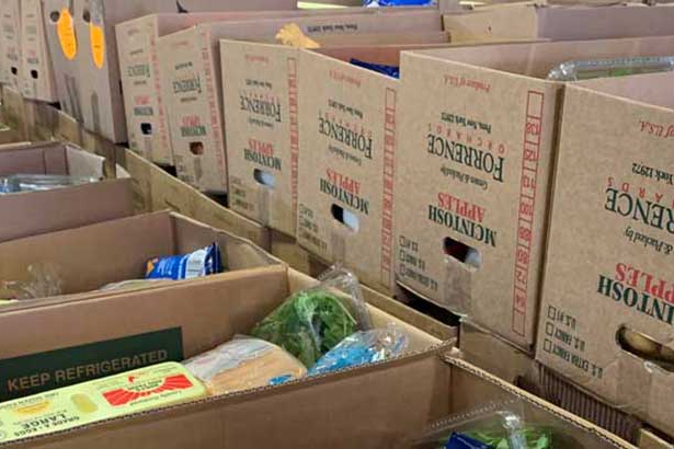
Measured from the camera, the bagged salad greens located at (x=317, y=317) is 1.91 m away.
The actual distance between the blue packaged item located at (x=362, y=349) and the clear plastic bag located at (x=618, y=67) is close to 0.67 m.
